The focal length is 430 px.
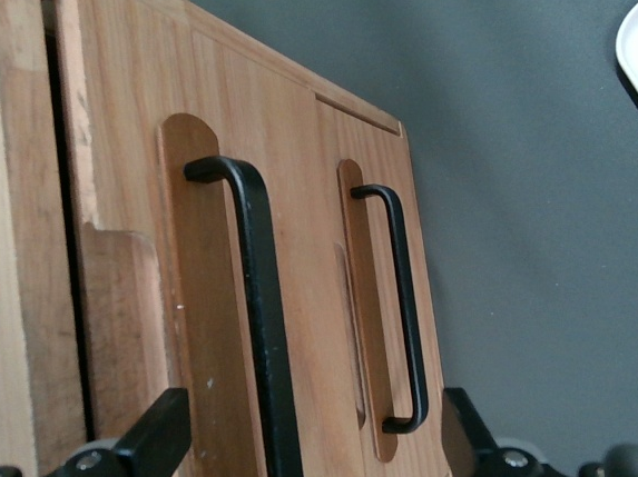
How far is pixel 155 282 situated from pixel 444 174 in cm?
30.5

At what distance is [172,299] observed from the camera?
0.157 meters

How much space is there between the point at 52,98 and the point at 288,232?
11.8 centimetres

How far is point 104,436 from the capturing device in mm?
137

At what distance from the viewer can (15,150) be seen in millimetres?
133

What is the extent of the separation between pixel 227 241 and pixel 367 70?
0.317 meters

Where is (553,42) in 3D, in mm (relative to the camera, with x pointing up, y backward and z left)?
(160, -342, -192)

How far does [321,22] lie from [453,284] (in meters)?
0.308

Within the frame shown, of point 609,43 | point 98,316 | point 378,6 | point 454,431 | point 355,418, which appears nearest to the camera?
point 454,431

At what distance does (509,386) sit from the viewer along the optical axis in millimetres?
364

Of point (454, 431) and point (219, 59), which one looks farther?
point (219, 59)

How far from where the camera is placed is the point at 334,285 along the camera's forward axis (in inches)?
10.16

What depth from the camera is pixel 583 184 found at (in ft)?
1.090

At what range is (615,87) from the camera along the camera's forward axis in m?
0.319

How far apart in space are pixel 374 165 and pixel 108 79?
0.716 ft

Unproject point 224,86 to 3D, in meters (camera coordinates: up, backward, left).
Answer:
(0.071, -0.202, 0.044)

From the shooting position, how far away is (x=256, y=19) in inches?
20.04

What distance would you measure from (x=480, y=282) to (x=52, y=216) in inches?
13.15

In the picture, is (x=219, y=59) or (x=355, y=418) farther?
(x=355, y=418)

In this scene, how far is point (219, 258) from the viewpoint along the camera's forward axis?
17.6 centimetres

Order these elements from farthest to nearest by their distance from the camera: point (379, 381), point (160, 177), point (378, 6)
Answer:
point (378, 6), point (379, 381), point (160, 177)

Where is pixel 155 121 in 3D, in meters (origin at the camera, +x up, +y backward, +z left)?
(0.044, -0.165, 0.062)

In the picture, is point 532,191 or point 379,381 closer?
point 379,381
